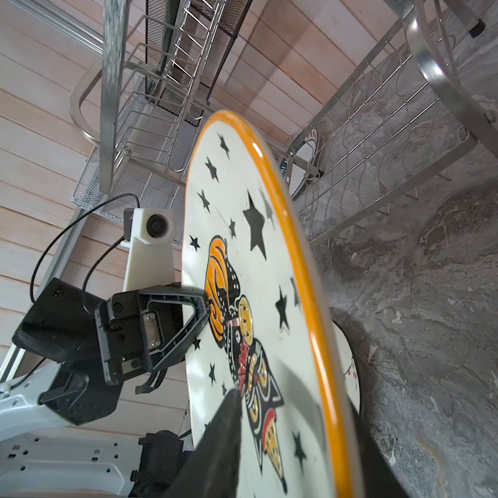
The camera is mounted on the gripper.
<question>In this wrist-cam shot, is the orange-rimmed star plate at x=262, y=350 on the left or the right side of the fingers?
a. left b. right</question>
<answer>a. left</answer>
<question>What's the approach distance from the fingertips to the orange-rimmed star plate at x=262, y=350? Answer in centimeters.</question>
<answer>2.1 cm.</answer>
